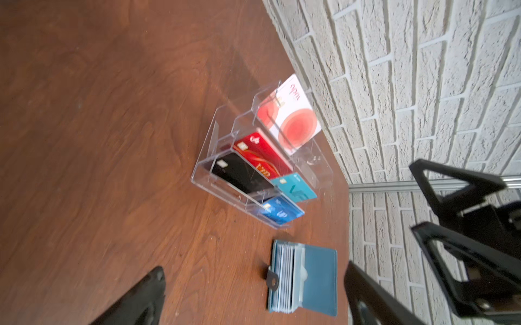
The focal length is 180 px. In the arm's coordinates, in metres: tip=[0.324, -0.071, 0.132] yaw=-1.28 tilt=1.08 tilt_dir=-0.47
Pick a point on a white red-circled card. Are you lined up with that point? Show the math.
White red-circled card: at (290, 112)
Going straight down, the gripper lands at: (146, 249)
Gap right in the picture ≈ 0.098 m
Gap up in the picture ≈ 0.135 m
Picture right, in the arm's axes = (cos(yaw), sin(yaw)) = (cos(-1.28), sin(-1.28)) = (0.287, -0.958)
Picture up, in the arm's axes = (-sin(yaw), cos(yaw)) = (0.958, 0.287)
Move = gap right × picture right + gap up × picture up = 0.098 × (0.287, -0.958) + 0.135 × (0.958, 0.287) = (0.157, -0.055) m
Goal = tip + move = (0.324, -0.071) + (0.157, -0.055) = (0.481, -0.126) m
Length of the move = √(0.157² + (-0.055)²) = 0.166 m
Lined up (within 0.02 m)? 0.166 ≥ 0.02, so no
